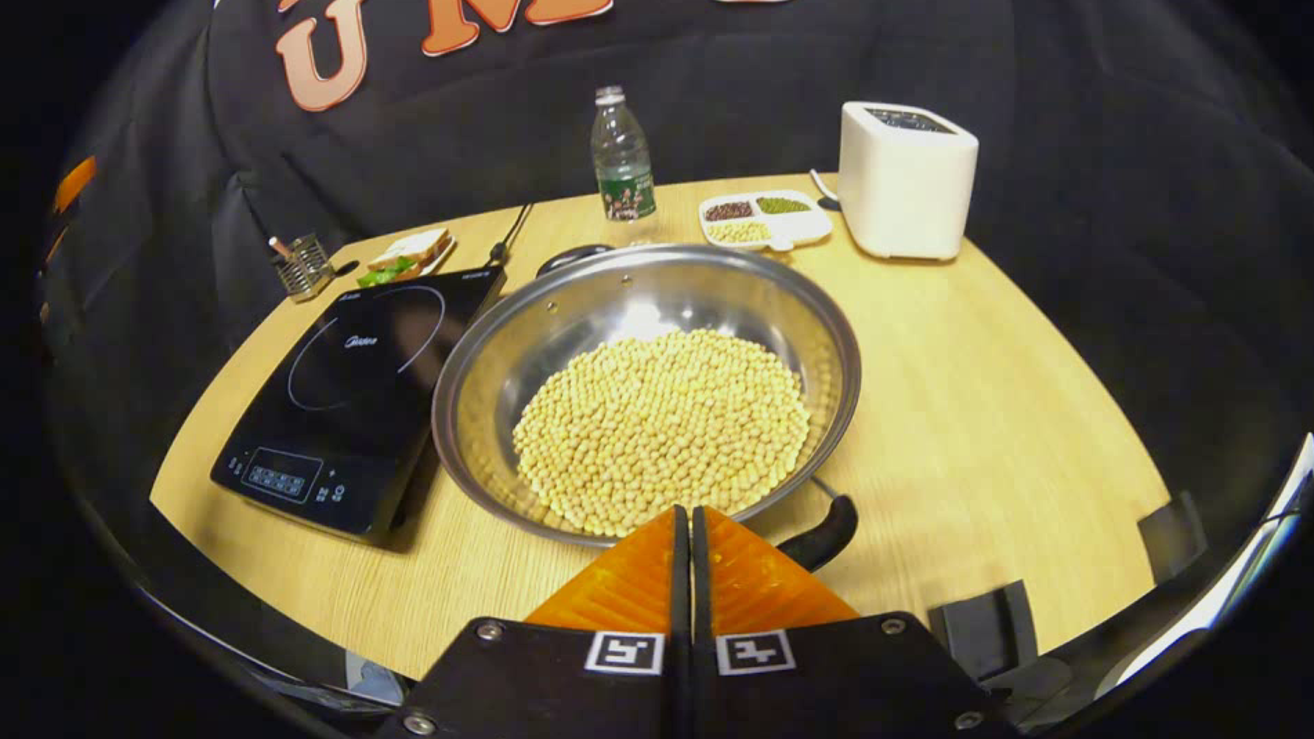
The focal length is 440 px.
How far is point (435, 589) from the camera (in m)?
0.19
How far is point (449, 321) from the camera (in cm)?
35.2
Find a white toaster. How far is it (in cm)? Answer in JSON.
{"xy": [907, 176], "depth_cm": 36.7}
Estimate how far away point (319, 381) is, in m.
0.30
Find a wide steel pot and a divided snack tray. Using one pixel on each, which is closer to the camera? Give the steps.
Wide steel pot: at (648, 289), depth ≈ 35.2 cm
Divided snack tray: at (796, 227), depth ≈ 49.6 cm
Compare the depths: 35.2 < 49.6
Answer: wide steel pot
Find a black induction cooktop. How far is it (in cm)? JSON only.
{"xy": [324, 448], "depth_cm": 23.6}
